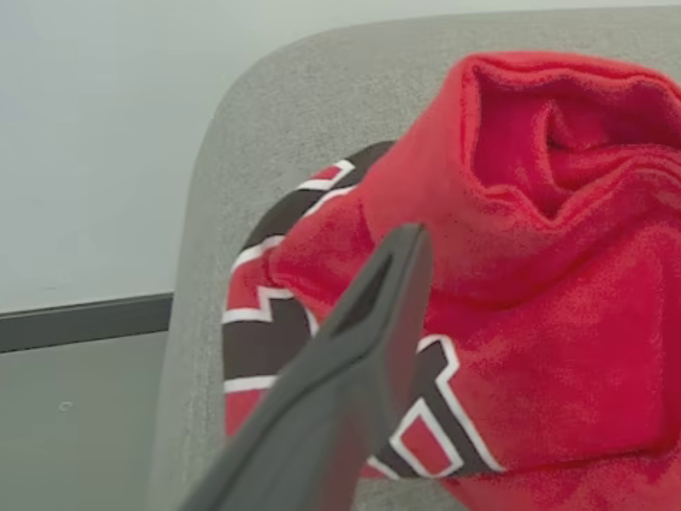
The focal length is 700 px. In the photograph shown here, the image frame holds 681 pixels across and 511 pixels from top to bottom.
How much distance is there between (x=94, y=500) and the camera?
1.992 feet

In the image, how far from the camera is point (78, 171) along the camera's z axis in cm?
63.6

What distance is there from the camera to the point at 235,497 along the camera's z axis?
0.070 meters

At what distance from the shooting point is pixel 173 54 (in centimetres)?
53.9

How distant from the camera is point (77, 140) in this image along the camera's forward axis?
607mm

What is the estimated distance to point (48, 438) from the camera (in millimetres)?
668

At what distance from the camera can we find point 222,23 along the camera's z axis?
517mm

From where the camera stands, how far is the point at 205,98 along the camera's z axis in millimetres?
570
